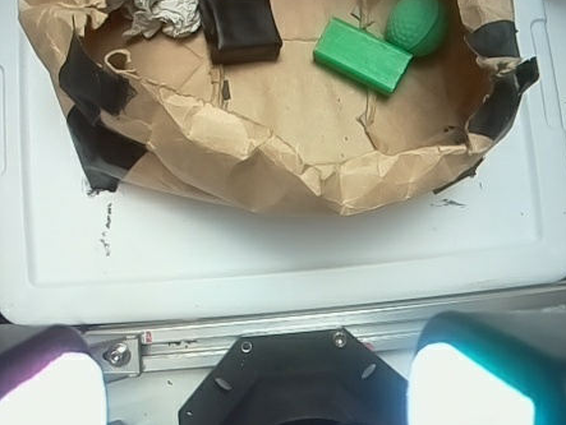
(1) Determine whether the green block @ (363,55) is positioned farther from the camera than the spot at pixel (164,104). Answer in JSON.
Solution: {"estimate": true}
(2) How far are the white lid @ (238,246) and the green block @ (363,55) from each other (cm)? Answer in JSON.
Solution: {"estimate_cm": 15.7}
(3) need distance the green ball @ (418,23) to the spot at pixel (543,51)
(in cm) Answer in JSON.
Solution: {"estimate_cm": 11.0}
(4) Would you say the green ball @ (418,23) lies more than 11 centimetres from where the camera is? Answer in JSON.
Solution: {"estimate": true}
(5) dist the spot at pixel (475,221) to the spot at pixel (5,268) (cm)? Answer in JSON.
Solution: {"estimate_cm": 34.5}
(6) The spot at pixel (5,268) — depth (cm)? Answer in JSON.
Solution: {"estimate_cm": 29.1}
